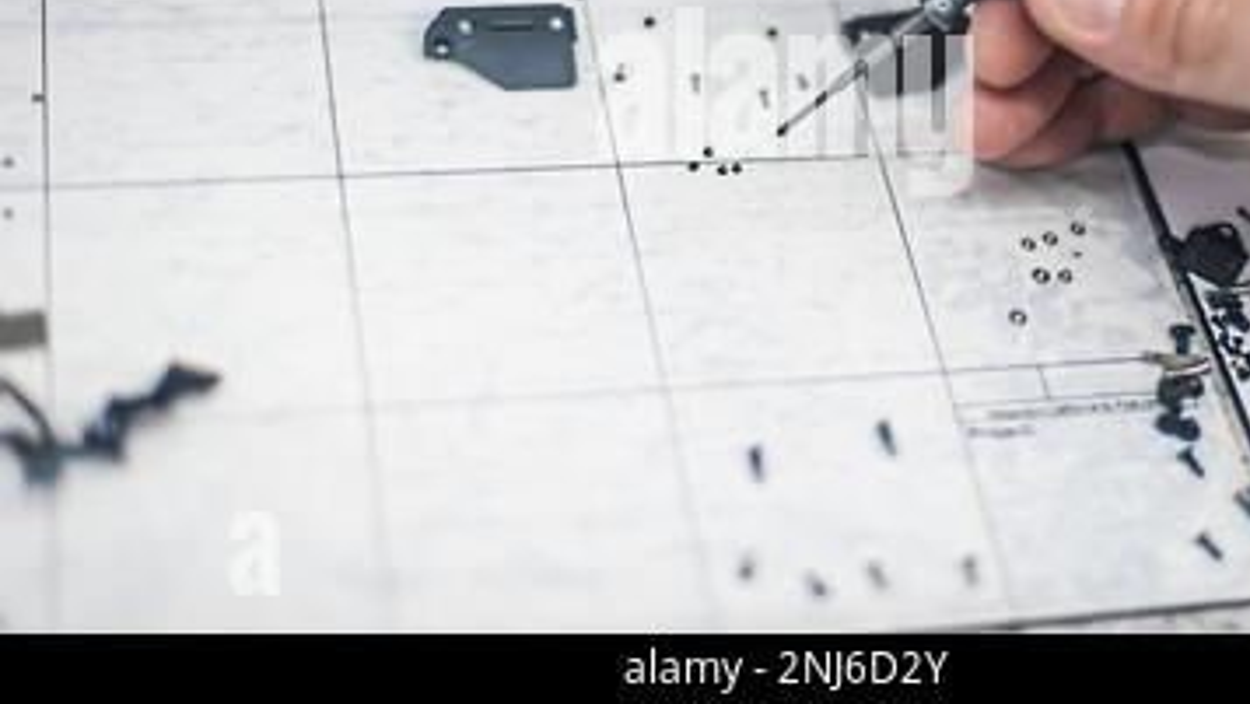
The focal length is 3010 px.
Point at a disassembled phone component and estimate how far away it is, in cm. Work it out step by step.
Position in the image: (509, 43)
Edges: (428, 33), (575, 61)
Apparent span = sqrt((575 - 428)^2 + (61 - 33)^2) = 150 px
Real span ≈ 2.9 cm
Depth = focal length * real span / apparent span = 3010 * 2.9 / 150 = 58.2 cm
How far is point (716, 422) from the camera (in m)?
0.530
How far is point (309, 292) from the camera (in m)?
0.533
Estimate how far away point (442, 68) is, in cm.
57.5
